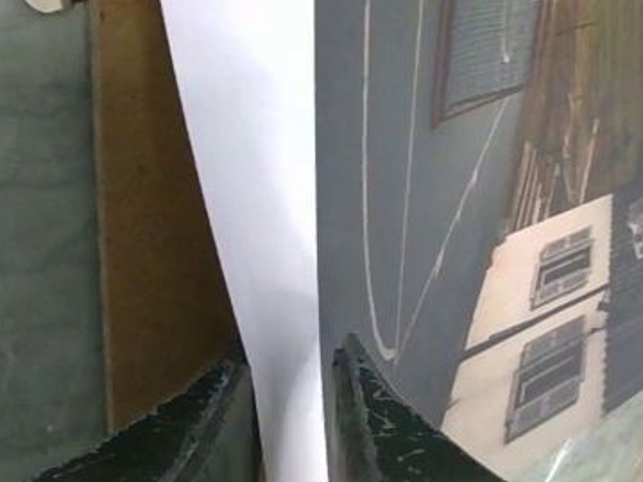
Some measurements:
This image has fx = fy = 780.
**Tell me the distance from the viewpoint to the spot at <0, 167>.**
11.3 centimeters

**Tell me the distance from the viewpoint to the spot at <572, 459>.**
28.4 centimeters

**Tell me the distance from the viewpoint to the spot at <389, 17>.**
14.3 centimeters

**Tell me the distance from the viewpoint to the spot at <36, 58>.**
11.0 centimeters

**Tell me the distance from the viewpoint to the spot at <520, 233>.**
20.0 centimeters

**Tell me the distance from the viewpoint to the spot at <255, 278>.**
14.6 centimeters

